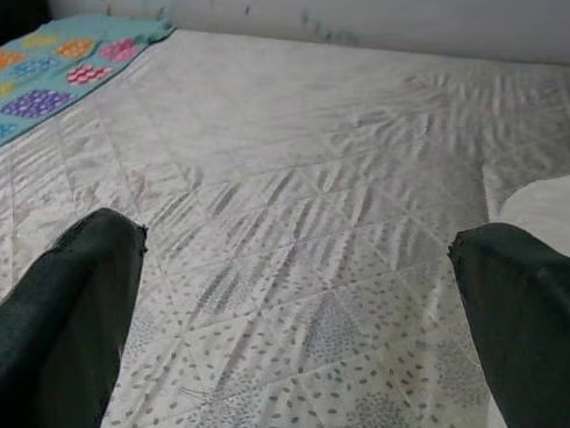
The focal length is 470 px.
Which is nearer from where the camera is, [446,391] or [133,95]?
[446,391]

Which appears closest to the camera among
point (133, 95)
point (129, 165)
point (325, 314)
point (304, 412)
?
point (304, 412)

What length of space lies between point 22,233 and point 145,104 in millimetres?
461

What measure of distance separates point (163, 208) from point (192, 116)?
325 mm

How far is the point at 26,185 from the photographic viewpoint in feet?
2.618

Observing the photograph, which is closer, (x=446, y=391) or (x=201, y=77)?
(x=446, y=391)

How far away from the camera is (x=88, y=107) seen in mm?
1045

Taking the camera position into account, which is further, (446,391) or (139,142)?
(139,142)

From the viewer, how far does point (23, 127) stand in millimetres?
975

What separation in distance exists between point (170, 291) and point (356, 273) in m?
0.242

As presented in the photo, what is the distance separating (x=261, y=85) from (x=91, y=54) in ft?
1.762

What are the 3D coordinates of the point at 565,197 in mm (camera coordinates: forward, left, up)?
(584, -335, 20)

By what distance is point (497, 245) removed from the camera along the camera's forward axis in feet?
0.291

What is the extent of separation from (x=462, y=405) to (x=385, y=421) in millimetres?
84

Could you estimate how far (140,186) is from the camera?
2.587ft

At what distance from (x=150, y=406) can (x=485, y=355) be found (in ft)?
1.477

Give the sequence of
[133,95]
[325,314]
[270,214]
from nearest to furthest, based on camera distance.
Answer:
[325,314]
[270,214]
[133,95]

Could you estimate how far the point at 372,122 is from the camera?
968 mm

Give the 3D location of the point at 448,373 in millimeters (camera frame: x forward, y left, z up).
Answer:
(518, -175, -172)

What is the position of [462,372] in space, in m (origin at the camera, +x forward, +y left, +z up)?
(0.520, -0.190, -0.171)

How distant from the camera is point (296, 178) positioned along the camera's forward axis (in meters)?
0.806

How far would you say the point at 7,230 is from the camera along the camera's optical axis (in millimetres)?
702

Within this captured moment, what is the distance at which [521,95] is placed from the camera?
1053mm
